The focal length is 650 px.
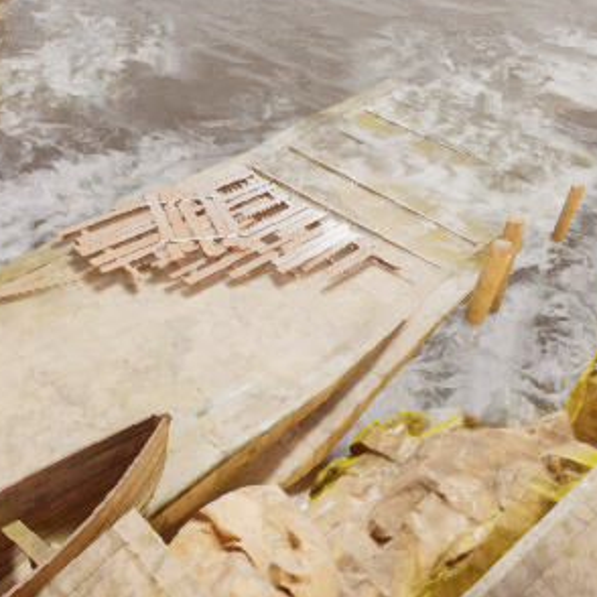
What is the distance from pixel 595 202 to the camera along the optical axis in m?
17.7

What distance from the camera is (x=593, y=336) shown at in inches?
540

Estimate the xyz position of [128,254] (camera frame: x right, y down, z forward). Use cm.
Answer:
(-344, -93, 1302)

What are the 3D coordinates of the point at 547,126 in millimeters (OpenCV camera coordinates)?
(7388, -5183, 19159)

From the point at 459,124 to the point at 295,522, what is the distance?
13.6m

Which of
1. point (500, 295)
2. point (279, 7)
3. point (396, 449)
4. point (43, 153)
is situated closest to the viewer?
point (396, 449)

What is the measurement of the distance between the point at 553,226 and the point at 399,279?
4899mm

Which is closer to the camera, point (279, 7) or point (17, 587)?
point (17, 587)

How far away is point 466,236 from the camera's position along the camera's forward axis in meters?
14.9

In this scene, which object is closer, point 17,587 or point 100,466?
point 17,587

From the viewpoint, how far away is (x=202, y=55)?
76.3ft

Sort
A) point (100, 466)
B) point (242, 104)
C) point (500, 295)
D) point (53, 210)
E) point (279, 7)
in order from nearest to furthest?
1. point (100, 466)
2. point (500, 295)
3. point (53, 210)
4. point (242, 104)
5. point (279, 7)

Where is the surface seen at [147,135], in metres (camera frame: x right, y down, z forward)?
(-4.65, -5.05, 19.16)

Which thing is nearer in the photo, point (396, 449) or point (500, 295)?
point (396, 449)

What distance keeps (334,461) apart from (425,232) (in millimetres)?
6222

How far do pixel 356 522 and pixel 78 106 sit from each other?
15456mm

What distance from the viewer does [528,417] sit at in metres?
12.0

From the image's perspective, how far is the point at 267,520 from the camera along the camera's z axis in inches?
346

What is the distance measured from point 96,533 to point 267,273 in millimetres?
6712

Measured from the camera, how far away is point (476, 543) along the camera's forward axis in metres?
8.58

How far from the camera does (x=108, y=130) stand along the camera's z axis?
19.0 m

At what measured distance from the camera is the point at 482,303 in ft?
41.0

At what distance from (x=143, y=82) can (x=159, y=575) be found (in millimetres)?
17761
